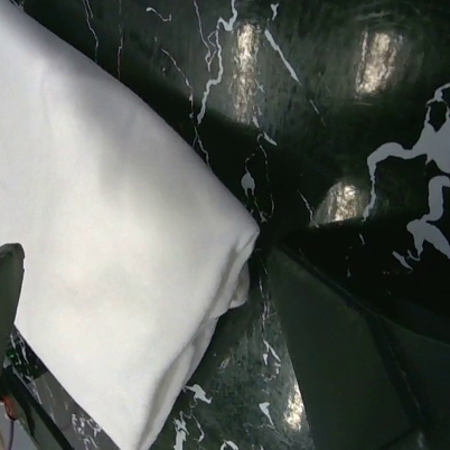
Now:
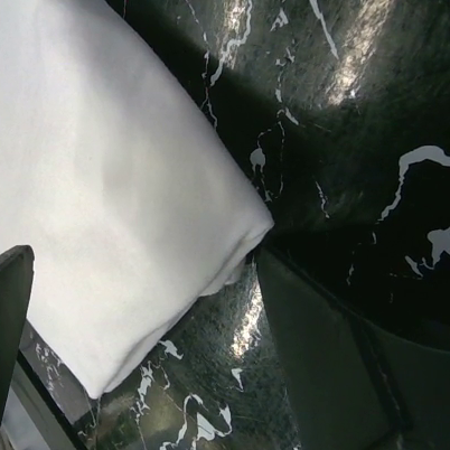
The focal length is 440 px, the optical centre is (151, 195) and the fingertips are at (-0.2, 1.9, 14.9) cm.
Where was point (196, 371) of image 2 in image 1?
[226, 413]
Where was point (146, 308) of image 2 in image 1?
[162, 338]
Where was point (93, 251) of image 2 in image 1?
[110, 292]
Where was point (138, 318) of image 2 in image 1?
[156, 351]
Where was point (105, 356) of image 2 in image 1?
[133, 404]
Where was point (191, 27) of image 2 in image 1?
[175, 75]
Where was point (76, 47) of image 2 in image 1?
[76, 107]
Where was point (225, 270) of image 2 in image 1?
[227, 286]
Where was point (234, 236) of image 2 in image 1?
[226, 246]
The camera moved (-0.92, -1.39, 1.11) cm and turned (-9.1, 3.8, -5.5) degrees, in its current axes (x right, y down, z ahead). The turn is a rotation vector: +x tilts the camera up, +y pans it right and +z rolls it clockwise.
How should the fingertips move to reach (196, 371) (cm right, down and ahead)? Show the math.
In image 1: (226, 413)
Lens distortion: small
Corrected for the turn = (226, 413) rotated by (9.1, -3.8, 5.5) degrees = (176, 335)
Disparity in y = 335 − 371 = -36 px
Pixels from centre = 335 − 195 = 140 px
Depth = (focal length × move down − pixels from centre × move ahead) / disparity = (440 × (-1.39) − 140 × 1.11) / (-36) = (-611.6 − 155.4) / (-36) = -767 / (-36) = 21.3 cm
Right of the camera = (x − centre x) × depth / focal length = (196 − 151) × 21.3 / 440 = 2.2 cm
Down from the camera = (y − centre y) × depth / focal length = (371 − 195) × 21.3 / 440 = 8.5 cm
From the fingertips = (right, down, depth) − fingertips = (2.2, 8.5, 21.3) − (-0.2, 1.9, 14.9) = (2.4, 6.6, 6.4) cm
If I closed now, would that point be between the fingertips? no
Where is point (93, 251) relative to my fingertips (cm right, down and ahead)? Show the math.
In image 1: (110, 292)
Lens distortion: small
Corrected for the turn = (110, 292) rotated by (9.1, -3.8, 5.5) degrees = (76, 216)
Disparity in y = 216 − 251 = -35 px
Pixels from centre = 216 − 195 = 21 px
Depth = (focal length × move down − pixels from centre × move ahead) / disparity = (440 × (-1.39) − 21 × 1.11) / (-35) = (-611.6 − 23.31) / (-35) = -634.91 / (-35) = 18.1 cm
Right of the camera = (x − centre x) × depth / focal length = (93 − 151) × 18.1 / 440 = -2.4 cm
Down from the camera = (y − centre y) × depth / focal length = (251 − 195) × 18.1 / 440 = 2.3 cm
From the fingertips = (right, down, depth) − fingertips = (-2.4, 2.3, 18.1) − (-0.2, 1.9, 14.9) = (-2.2, 0.4, 3.2) cm
If I closed now, would that point be between the fingertips? no
